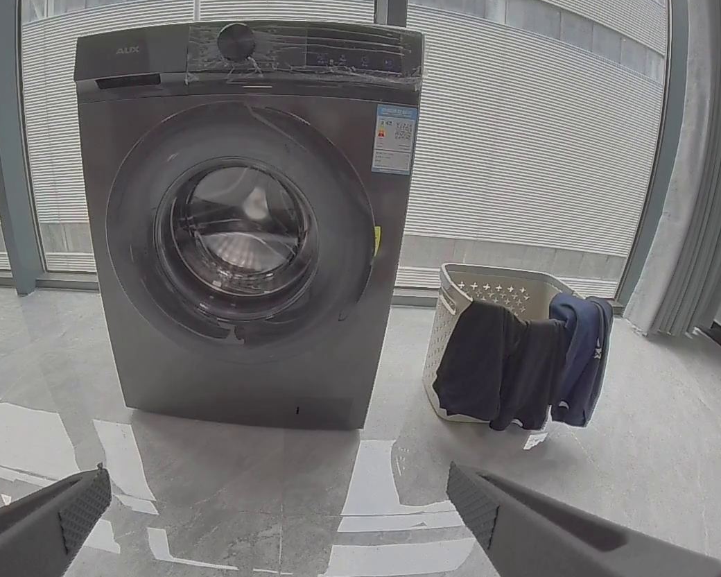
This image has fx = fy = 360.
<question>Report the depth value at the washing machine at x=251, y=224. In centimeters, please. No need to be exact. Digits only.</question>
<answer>61</answer>
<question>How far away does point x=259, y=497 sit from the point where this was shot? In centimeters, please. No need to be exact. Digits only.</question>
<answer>64</answer>
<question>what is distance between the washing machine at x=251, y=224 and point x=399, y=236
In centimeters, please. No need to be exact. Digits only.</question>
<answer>26</answer>
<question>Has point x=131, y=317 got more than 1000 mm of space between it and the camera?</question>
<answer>nope</answer>
